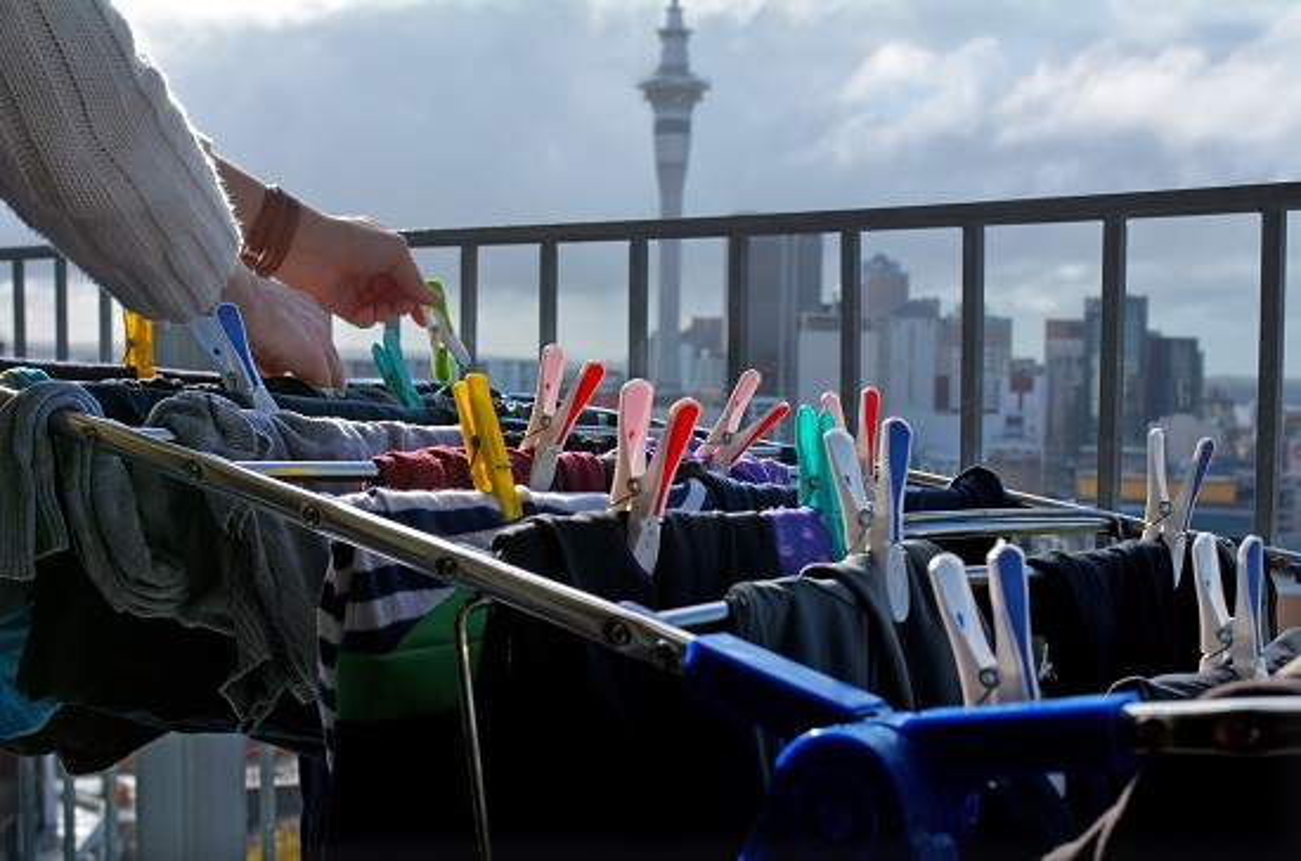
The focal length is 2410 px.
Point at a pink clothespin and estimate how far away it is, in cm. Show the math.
Position in the image: (644, 476)
Edges: (639, 564), (654, 389)
Size in the image = √((654 - 639)² + (564 - 389)²) = 176 px
Actual size ≈ 7.6 cm
Depth = focal length · actual size / size in the image = 2410 · 7.6 / 176 = 104.1 cm
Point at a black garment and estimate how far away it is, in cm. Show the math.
Position in the image: (140, 665)
Edges: (31, 618), (322, 746)
Size in the image = √((322 - 31)² + (746 - 618)²) = 318 px
Actual size ≈ 16.2 cm
Depth = focal length · actual size / size in the image = 2410 · 16.2 / 318 = 122.8 cm
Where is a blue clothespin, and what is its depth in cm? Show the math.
Position in the image: (1006, 623)
Edges: (956, 557), (1004, 701)
Size in the image = √((1004 - 956)² + (701 - 557)²) = 152 px
Actual size ≈ 5.5 cm
Depth = focal length · actual size / size in the image = 2410 · 5.5 / 152 = 87.2 cm
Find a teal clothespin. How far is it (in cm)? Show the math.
Position in the image: (819, 471)
Edges: (805, 405), (836, 557)
Size in the image = √((836 - 805)² + (557 - 405)²) = 155 px
Actual size ≈ 7.3 cm
Depth = focal length · actual size / size in the image = 2410 · 7.3 / 155 = 113.5 cm
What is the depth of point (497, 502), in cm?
110.8
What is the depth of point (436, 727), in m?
1.047
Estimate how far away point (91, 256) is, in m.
1.272
